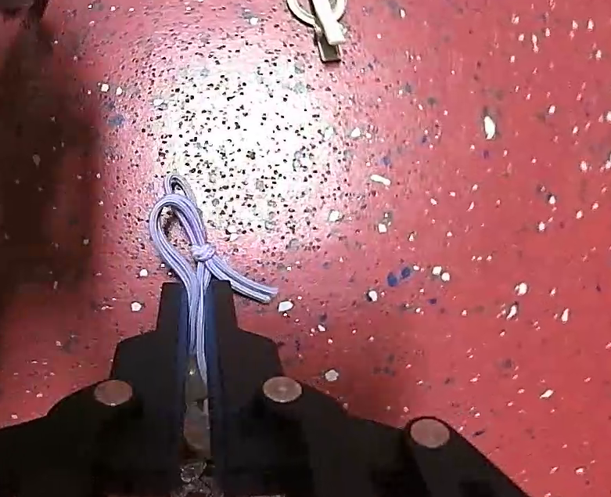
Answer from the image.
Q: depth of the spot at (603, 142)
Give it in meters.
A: The depth is 0.151 m.
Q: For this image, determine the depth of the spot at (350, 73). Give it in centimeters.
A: 14.1 cm.
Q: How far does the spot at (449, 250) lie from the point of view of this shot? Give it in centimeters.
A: Roughly 14.1 cm.
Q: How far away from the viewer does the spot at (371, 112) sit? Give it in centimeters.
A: The spot at (371, 112) sits about 14.1 cm away.
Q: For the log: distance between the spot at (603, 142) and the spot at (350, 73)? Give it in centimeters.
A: approx 10.1 cm
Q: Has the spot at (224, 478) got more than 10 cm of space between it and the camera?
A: No
